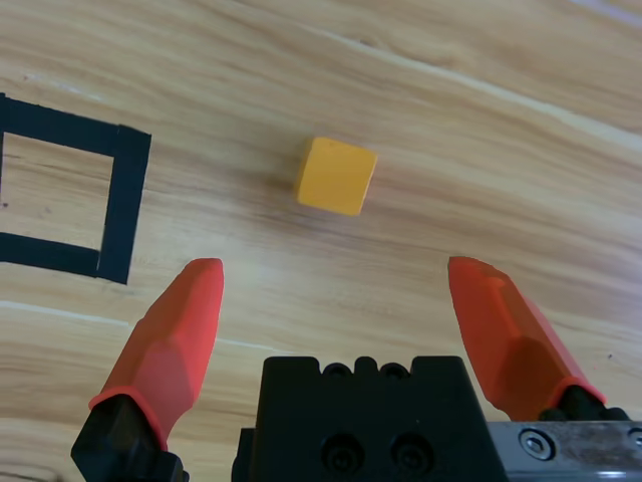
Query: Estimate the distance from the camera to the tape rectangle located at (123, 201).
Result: Approximately 252 mm.
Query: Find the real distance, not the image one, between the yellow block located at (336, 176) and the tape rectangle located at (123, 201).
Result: Approximately 139 mm.
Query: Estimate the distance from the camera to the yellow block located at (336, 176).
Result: Approximately 225 mm.
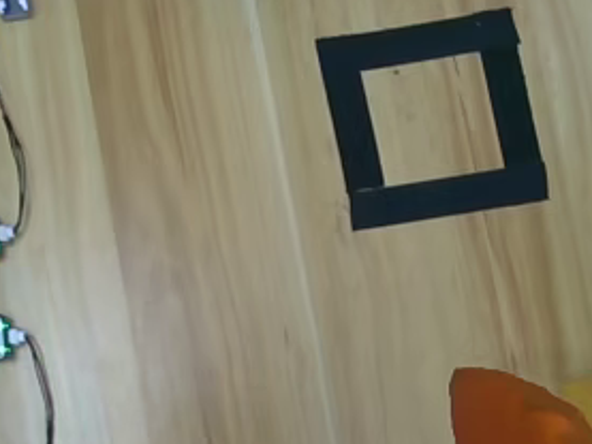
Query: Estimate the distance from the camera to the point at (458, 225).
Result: Approximately 445 mm.
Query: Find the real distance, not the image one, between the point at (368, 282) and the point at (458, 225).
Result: Approximately 55 mm.
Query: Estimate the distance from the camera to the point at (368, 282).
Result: Approximately 433 mm.
